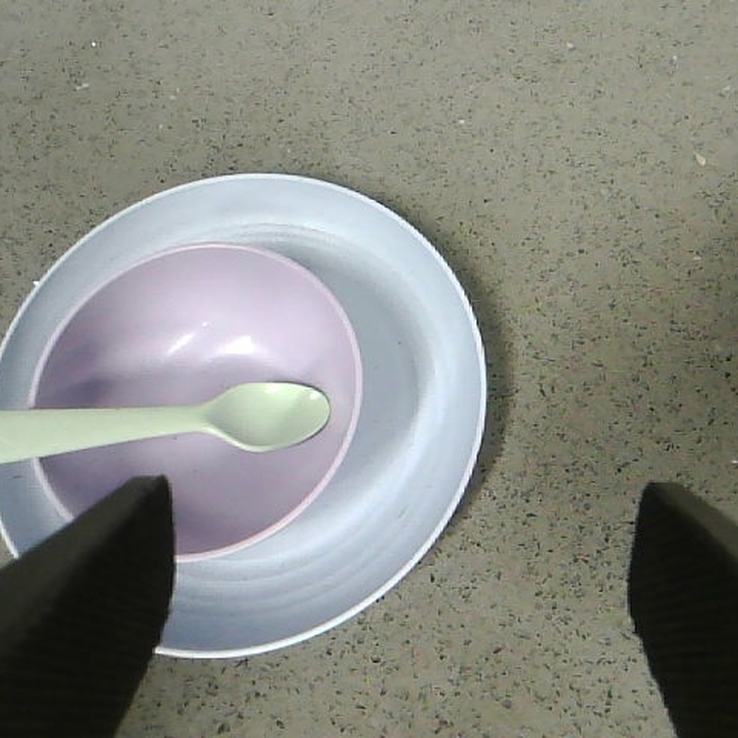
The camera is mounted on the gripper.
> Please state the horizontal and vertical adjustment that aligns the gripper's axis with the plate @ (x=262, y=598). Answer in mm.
58 left, 137 down
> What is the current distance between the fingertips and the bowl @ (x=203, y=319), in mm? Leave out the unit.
262
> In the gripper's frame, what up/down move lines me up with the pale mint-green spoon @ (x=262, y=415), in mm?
80 down
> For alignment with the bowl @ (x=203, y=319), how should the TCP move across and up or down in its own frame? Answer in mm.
95 left, 47 down
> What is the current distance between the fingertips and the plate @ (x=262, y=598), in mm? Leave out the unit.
212
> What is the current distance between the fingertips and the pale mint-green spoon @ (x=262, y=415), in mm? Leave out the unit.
228
